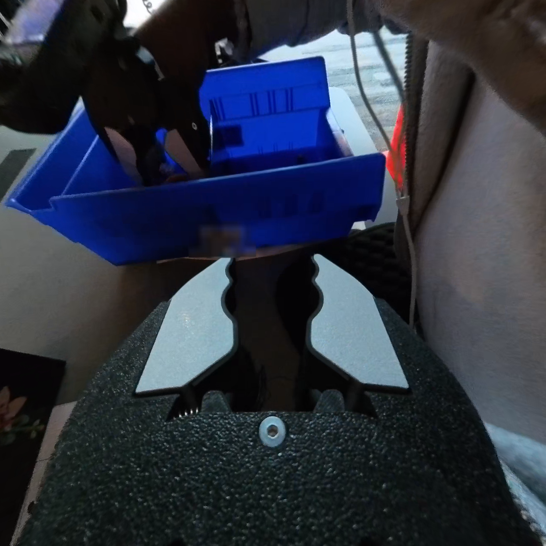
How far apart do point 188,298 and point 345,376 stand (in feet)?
0.214

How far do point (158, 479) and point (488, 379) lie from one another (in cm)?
16.7

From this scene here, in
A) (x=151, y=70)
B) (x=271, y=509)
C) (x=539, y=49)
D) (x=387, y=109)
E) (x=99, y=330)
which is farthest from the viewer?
(x=387, y=109)

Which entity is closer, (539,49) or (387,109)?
(539,49)

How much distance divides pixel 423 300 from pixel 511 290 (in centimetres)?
6.9

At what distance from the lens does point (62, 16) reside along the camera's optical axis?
128mm

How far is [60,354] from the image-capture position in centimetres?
22.1

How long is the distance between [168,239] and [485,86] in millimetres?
247

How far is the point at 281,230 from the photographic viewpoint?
228 mm

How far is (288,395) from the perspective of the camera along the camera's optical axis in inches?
7.56

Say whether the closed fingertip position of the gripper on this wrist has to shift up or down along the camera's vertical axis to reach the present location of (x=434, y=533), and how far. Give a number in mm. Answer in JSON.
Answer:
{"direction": "down", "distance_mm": 51}

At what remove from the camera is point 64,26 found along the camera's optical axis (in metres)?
0.130

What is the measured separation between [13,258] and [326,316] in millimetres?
397

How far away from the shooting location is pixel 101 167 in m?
0.261

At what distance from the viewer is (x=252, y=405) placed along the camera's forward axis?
0.190m

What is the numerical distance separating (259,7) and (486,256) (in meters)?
0.258

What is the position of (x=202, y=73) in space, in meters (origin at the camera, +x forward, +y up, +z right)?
(0.195, 0.169, -0.060)

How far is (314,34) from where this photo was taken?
22.6cm

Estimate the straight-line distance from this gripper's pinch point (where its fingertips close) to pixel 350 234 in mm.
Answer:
142

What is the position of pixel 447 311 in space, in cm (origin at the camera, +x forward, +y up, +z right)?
(15.6, -2.6, 11.9)

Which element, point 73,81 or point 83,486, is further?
point 73,81

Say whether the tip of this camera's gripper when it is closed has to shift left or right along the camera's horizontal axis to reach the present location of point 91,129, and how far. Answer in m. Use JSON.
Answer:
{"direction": "left", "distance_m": 0.206}

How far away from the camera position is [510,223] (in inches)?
4.49

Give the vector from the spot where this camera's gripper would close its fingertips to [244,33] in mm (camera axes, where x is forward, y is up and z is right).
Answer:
(58, 203, -25)

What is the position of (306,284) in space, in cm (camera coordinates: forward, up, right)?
(22.4, -1.1, 3.3)

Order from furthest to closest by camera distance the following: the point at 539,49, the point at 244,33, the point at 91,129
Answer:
the point at 91,129, the point at 244,33, the point at 539,49

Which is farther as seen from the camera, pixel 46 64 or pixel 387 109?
pixel 387 109
